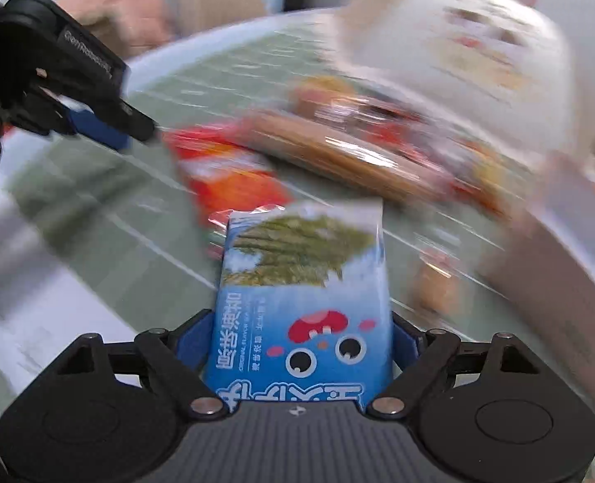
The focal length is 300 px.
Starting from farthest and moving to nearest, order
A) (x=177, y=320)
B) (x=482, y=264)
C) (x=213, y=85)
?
1. (x=213, y=85)
2. (x=482, y=264)
3. (x=177, y=320)

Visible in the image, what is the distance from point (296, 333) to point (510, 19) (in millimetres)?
526

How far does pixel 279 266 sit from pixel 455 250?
158mm

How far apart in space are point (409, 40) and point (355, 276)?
1.349 ft

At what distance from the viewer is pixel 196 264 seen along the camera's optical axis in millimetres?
180

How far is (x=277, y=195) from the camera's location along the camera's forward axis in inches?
8.23

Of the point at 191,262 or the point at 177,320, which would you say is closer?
the point at 177,320

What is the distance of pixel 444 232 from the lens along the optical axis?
22.6 cm

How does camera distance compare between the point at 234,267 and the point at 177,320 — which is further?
the point at 177,320

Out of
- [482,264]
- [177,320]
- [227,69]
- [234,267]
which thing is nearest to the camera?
[234,267]

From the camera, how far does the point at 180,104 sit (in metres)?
0.287

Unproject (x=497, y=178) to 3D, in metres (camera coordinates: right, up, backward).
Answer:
(0.198, 0.062, -0.255)

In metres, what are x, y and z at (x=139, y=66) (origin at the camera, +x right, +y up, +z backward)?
(-0.226, 0.251, -0.349)

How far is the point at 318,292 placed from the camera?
11.9 centimetres

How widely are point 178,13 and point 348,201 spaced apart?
976 mm

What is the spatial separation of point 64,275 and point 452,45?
51.4 cm

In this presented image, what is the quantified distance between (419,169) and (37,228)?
0.983 feet

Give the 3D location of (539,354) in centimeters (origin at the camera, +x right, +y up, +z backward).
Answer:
(18.3, -8.6, -16.8)

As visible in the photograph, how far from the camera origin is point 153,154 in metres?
0.234

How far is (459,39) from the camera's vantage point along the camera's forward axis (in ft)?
1.078

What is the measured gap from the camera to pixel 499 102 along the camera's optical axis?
13.01 inches

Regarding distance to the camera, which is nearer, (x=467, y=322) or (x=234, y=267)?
(x=234, y=267)

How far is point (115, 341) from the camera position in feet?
0.469
